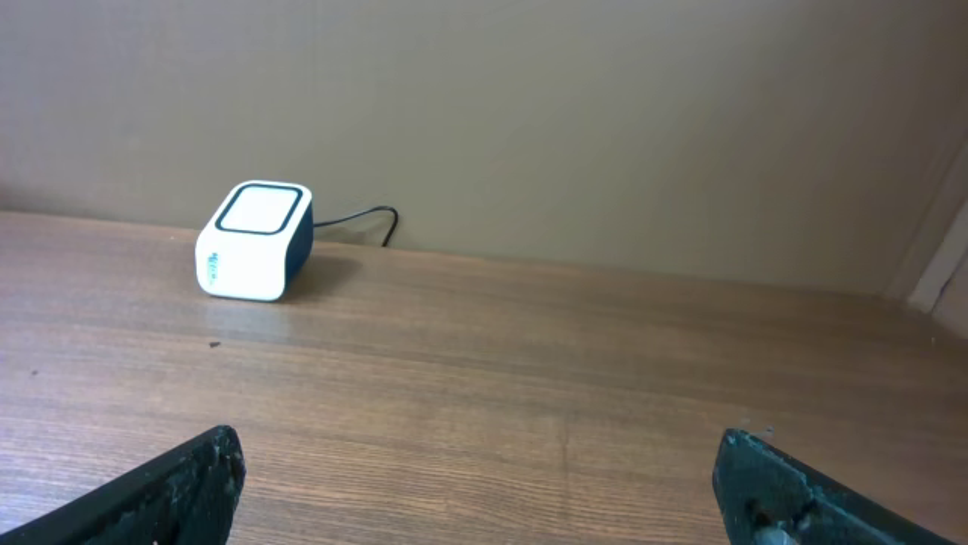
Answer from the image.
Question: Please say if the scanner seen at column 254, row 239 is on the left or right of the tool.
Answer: left

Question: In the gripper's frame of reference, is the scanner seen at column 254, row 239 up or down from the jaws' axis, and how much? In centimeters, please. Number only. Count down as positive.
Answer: 9.9

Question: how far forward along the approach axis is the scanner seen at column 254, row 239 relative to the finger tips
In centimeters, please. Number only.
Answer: 37.0

